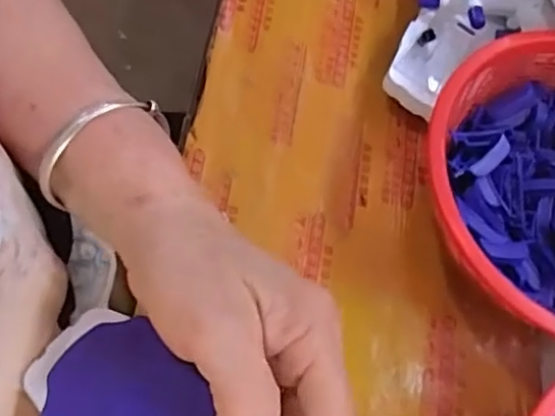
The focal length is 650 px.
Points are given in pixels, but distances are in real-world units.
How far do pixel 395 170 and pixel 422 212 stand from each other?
3.3 centimetres

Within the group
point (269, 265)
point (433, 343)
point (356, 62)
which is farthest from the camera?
point (356, 62)

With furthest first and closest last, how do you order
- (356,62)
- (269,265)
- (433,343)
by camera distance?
(356,62)
(433,343)
(269,265)

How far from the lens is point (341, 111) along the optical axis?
1.397 ft

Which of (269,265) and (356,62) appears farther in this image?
(356,62)

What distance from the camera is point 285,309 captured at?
0.831 ft

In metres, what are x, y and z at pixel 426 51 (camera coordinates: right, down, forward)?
(0.102, -0.107, 0.428)

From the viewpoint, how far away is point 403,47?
414mm

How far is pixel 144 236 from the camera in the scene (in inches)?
10.17

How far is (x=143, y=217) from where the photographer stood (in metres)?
0.262

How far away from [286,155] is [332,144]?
3.2cm

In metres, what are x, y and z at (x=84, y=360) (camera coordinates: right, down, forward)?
(-0.083, 0.064, 0.290)

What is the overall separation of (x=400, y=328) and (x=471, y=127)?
13.1 centimetres

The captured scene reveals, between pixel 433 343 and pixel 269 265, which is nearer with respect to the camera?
pixel 269 265

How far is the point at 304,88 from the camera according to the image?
42.5 centimetres

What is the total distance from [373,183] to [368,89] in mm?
67

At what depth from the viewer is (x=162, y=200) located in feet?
0.867

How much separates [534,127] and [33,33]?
291 millimetres

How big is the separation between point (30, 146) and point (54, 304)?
7.6 cm

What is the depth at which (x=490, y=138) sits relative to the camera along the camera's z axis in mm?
392

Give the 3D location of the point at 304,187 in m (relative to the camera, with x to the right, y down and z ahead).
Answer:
(0.017, -0.014, 0.401)

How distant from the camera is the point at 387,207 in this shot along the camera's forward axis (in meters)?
0.407
